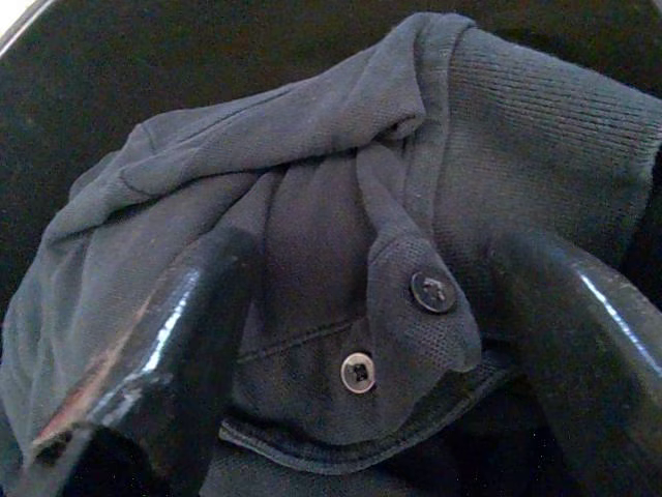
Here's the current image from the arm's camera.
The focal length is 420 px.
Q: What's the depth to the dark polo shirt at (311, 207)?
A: That's 11.2 cm.
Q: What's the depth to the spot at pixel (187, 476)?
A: That's 6.3 cm.
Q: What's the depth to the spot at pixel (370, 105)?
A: That's 10.7 cm.
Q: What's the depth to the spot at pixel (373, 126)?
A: That's 10.7 cm.
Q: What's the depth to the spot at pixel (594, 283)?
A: That's 7.1 cm.
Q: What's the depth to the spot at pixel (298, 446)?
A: That's 10.3 cm.
